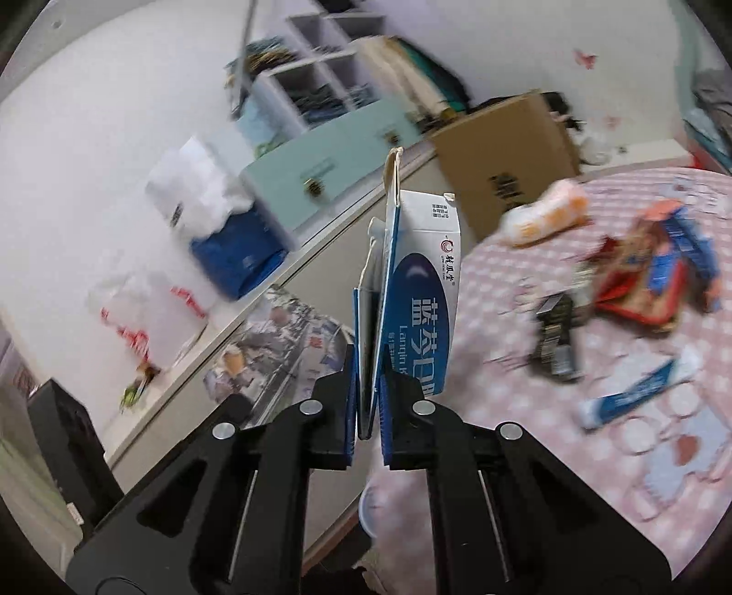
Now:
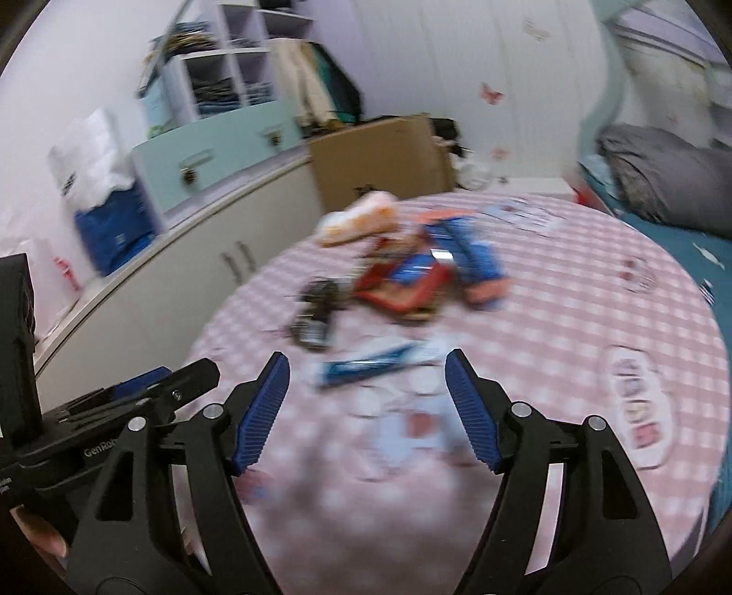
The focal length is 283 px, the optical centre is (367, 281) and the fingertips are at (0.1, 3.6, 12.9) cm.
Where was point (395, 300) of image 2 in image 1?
[650, 313]
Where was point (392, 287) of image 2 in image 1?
[646, 298]
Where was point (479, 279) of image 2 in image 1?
[710, 279]
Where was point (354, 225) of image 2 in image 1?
[551, 222]
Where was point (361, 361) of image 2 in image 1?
[635, 390]
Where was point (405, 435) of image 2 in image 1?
[675, 464]
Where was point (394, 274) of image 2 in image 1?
[646, 283]
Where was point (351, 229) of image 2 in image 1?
[547, 227]
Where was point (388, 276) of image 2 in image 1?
[640, 286]
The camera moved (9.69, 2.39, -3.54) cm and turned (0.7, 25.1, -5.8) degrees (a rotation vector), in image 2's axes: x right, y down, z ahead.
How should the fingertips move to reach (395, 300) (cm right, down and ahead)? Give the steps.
Same point in image 1: (650, 313)
Lens distortion: too large to triangulate
Depth by eye: about 22.0 cm
Right of the camera = (x - centre x) * depth / focal length = (395 - 367) * 22.0 / 283 = 2.2 cm
Down from the camera = (y - centre y) * depth / focal length = (300 - 281) * 22.0 / 283 = 1.5 cm
From the fingertips = (right, down, depth) - fingertips = (2.2, 1.5, 22.0) - (0.1, 3.6, 12.9) = (2.1, -2.1, 9.1) cm
Between the fingers? no
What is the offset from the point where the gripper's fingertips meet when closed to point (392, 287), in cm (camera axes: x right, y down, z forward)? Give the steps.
Same point in image 1: (646, 298)
Lens distortion: too large to triangulate
Depth by eye: about 22.2 cm
Right of the camera = (x - centre x) * depth / focal length = (392 - 367) * 22.2 / 283 = 2.0 cm
Down from the camera = (y - centre y) * depth / focal length = (287 - 281) * 22.2 / 283 = 0.5 cm
From the fingertips = (right, down, depth) - fingertips = (2.0, 0.5, 22.2) - (0.1, 3.6, 12.9) = (1.9, -3.1, 9.3) cm
Between the fingers? no
